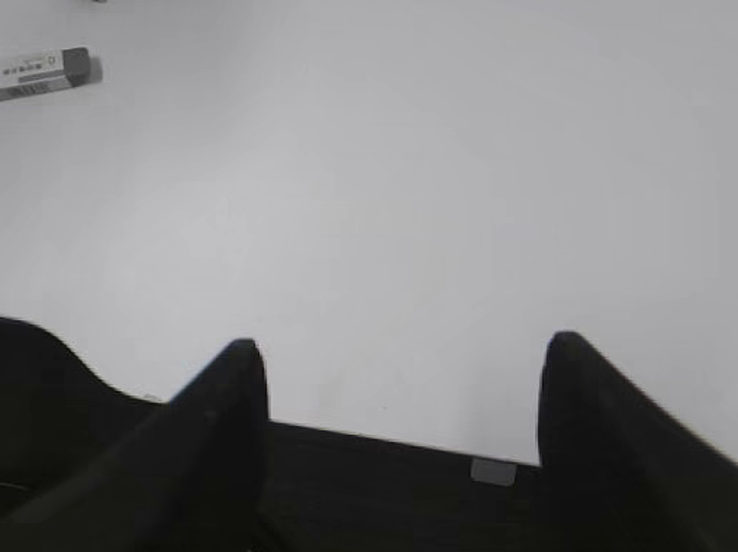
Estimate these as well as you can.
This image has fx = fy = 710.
20 in forward along the gripper axis — would that still leave it short of the eraser located at (29, 73)? (yes/no)
No.

Sideways adjustment for the eraser located at (29, 73)?
Left 6.7 in.

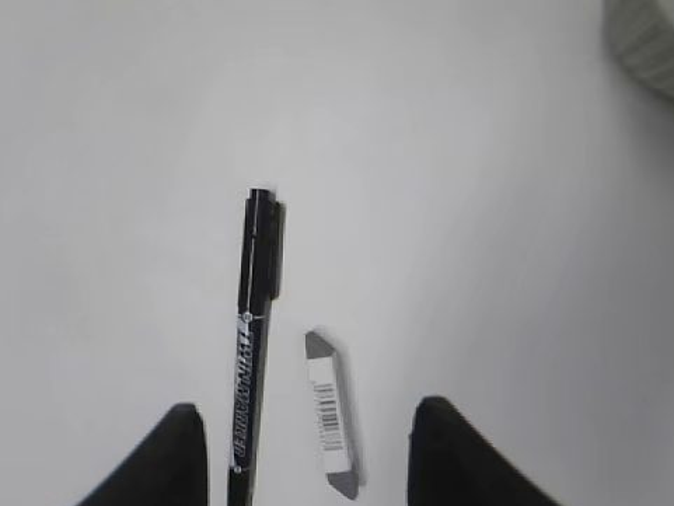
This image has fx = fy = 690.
10 in forward along the gripper axis — would that still leave it short of the pen? (yes/no)
No.

Sideways adjustment for the pen?
Left 0.8 in.

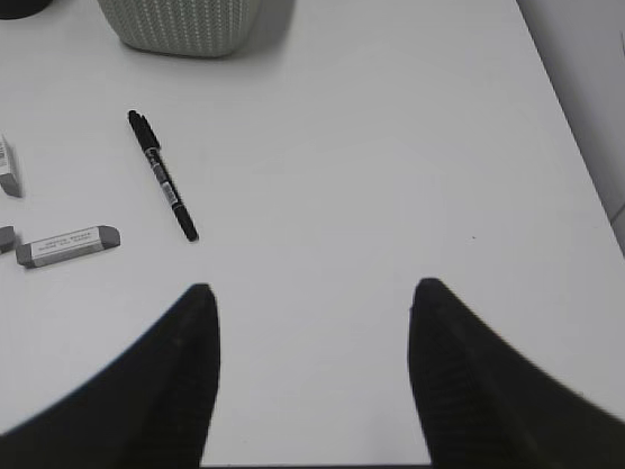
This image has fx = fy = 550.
20 in forward along the gripper axis — would that still leave it short of the black pen? (yes/no)
No.

Sideways adjustment for the black pen?
Left 4.4 in.

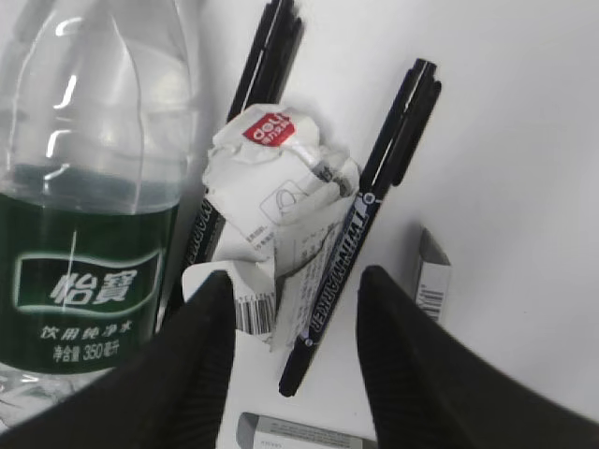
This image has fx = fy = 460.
4 in forward along the gripper axis — would that still leave it short of the pen? (yes/no)
No.

Sideways adjustment for the pen?
Right 1.1 in.

